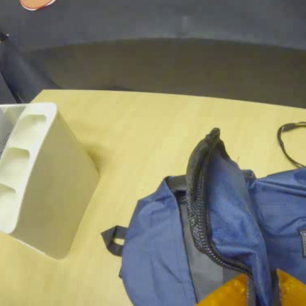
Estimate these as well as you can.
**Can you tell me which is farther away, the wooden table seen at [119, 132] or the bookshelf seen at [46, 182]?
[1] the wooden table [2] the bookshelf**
1

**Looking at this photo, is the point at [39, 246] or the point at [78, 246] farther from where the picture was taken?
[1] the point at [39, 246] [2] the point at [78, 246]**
2

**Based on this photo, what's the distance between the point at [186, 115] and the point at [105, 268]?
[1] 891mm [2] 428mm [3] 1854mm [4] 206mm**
2

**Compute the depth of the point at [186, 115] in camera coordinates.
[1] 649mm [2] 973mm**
1

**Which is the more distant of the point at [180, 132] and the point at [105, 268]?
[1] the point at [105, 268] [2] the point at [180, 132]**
2

